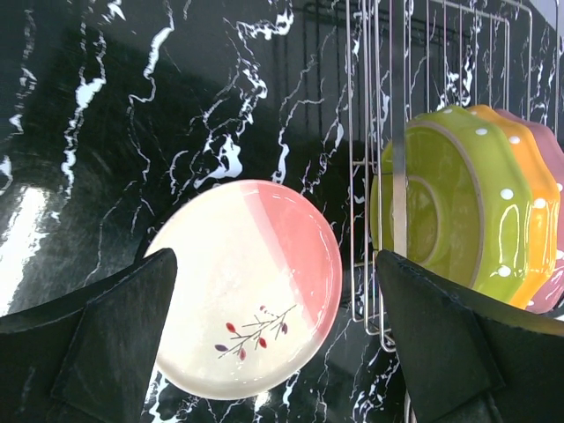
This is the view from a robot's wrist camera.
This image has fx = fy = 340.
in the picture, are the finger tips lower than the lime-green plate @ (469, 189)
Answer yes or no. yes
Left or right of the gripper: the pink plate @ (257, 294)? left
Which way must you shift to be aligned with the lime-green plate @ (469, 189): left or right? right
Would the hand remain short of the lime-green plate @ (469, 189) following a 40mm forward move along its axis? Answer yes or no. yes
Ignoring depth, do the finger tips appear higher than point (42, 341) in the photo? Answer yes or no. yes
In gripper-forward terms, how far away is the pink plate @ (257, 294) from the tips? approx. 76mm
